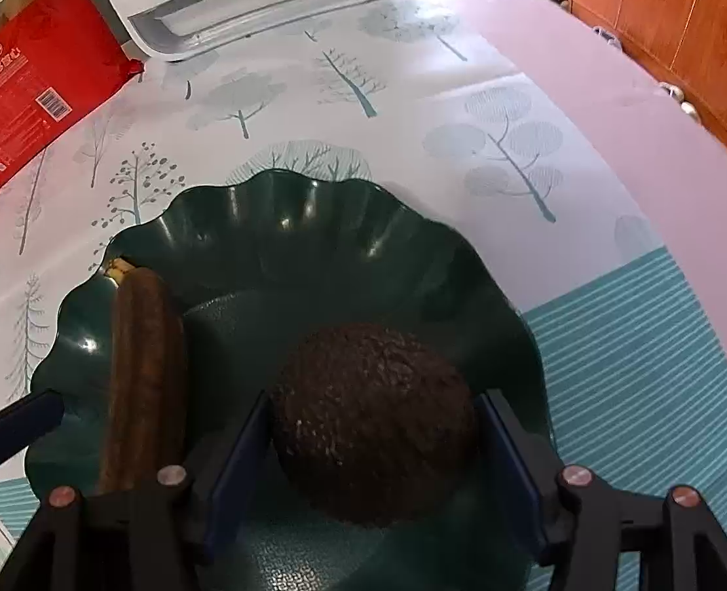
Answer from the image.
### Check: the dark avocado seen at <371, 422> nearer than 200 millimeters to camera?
Yes.

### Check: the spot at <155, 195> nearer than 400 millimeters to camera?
Yes.

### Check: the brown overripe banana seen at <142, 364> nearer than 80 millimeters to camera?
No.

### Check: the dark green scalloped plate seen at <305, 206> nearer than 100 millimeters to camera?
No.

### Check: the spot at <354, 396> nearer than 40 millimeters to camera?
No.

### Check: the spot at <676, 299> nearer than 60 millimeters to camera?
No.

